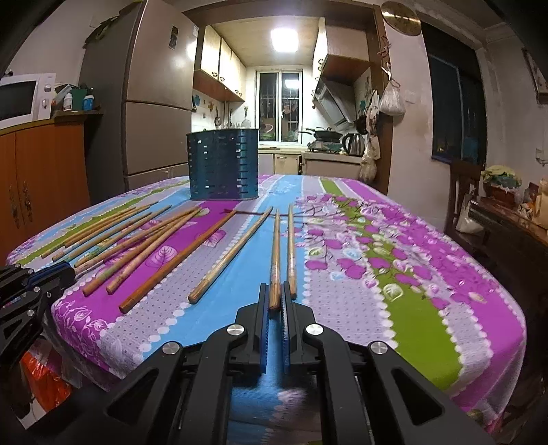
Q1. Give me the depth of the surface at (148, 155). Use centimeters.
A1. About 85.0 cm

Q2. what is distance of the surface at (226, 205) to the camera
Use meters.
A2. About 0.313 m

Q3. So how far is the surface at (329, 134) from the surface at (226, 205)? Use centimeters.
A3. About 207.1 cm

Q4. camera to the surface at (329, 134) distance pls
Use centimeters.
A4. About 199.8 cm

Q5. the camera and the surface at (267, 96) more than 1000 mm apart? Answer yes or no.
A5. Yes

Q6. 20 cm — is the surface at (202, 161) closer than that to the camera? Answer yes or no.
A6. No

